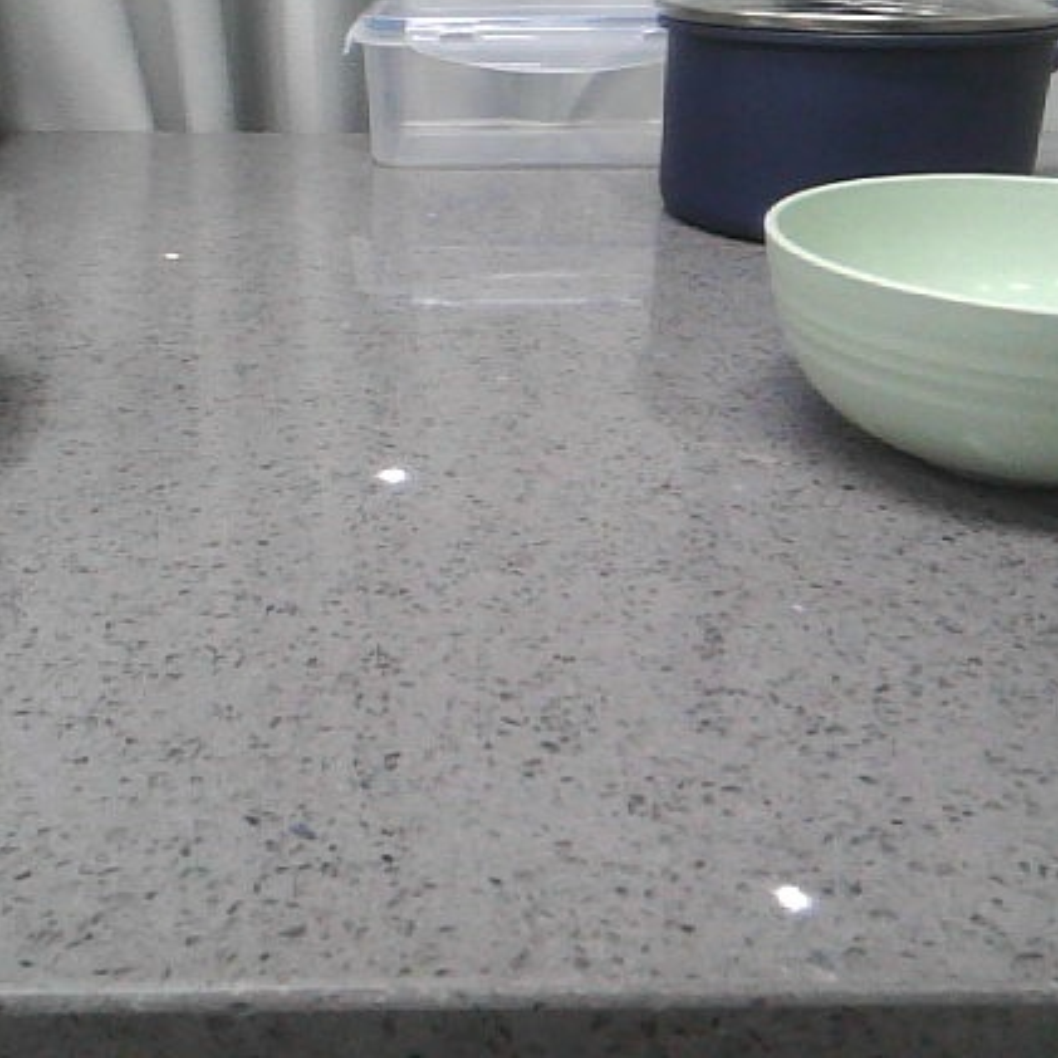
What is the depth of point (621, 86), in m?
0.76
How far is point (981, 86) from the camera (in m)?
0.48
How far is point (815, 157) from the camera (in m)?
0.48
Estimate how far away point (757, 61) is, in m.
0.49
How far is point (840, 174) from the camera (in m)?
0.48
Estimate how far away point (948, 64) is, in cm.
46.8
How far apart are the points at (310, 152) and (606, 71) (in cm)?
19.1
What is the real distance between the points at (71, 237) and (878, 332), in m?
0.61
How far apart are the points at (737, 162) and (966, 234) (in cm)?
14.7
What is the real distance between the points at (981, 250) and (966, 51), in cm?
13.4
